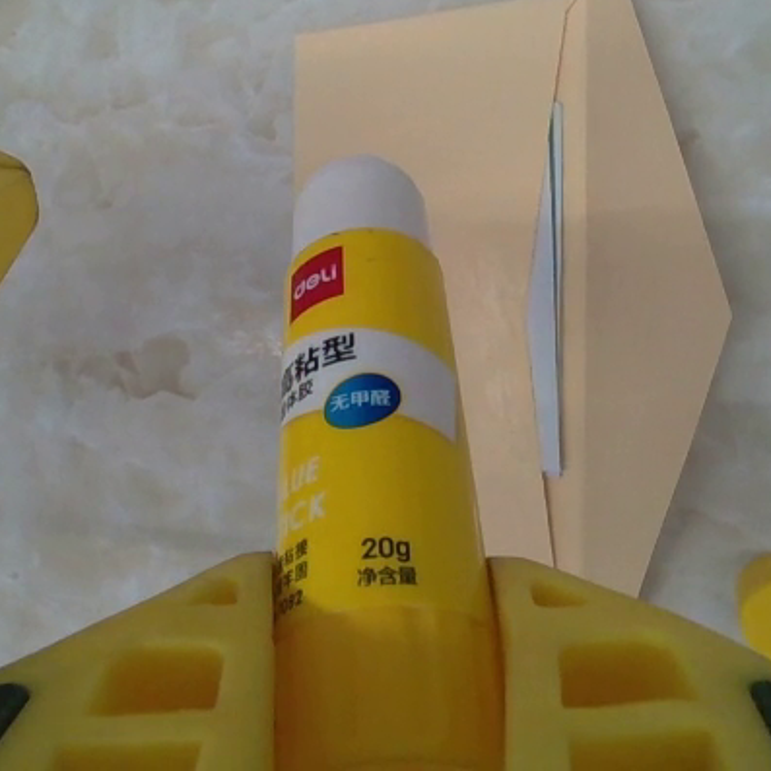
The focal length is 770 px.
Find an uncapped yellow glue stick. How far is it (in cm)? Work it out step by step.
Location: (371, 385)
Edges: (280, 466), (468, 463)
Span in the image = sqrt((468 - 280)**2 + (466 - 463)**2) = 188 px
True span ~ 2.3 cm
Distance = focal length * true span / span in the image = 770 * 2.3 / 188 = 9.4 cm
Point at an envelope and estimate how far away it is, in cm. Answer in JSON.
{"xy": [488, 131], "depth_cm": 26.5}
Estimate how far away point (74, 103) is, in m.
0.35
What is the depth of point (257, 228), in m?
0.30
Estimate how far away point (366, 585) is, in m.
0.08
